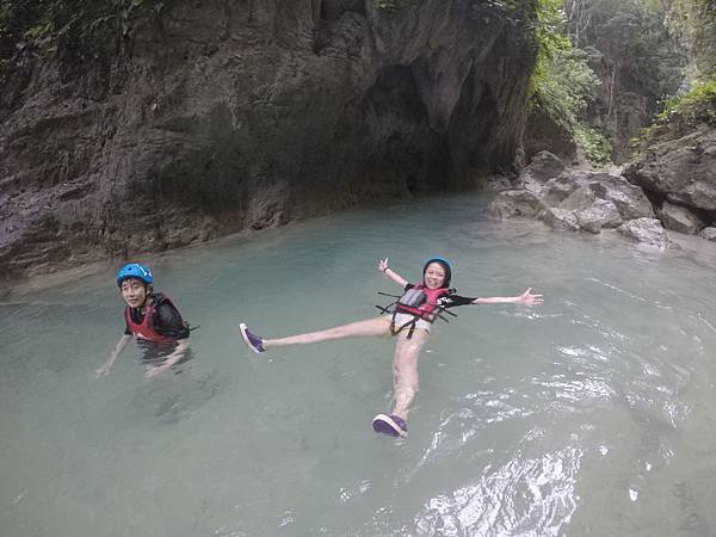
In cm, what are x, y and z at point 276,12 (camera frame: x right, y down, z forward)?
(-156, -489, 892)

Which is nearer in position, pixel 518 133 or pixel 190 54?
pixel 190 54

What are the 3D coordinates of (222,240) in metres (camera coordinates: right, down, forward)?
(-2.62, -0.54, 9.04)

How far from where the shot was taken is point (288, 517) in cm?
259

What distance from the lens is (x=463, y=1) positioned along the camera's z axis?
1169cm

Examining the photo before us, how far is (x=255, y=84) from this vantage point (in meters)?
9.11

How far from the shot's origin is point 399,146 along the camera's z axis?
14117mm

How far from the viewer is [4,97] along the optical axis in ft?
25.4

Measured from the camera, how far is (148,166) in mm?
8234

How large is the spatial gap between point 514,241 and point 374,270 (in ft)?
10.2

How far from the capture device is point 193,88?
27.9 feet

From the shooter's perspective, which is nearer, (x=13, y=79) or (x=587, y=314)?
(x=587, y=314)

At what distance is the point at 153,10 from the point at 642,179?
34.9 ft

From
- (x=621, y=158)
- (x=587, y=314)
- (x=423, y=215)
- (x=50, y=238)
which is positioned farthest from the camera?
(x=621, y=158)

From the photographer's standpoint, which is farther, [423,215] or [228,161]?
[423,215]

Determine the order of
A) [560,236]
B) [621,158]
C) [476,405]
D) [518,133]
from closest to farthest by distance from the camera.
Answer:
[476,405]
[560,236]
[518,133]
[621,158]

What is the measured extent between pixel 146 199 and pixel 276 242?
94.2 inches

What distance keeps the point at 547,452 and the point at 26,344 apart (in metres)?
5.01

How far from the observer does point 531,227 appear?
981cm

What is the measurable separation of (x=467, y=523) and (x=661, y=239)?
7.82 metres

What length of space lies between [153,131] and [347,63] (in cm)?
459

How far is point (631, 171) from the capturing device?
11.1 meters

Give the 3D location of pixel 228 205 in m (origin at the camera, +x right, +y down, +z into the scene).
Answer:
(-2.64, -1.28, 9.52)
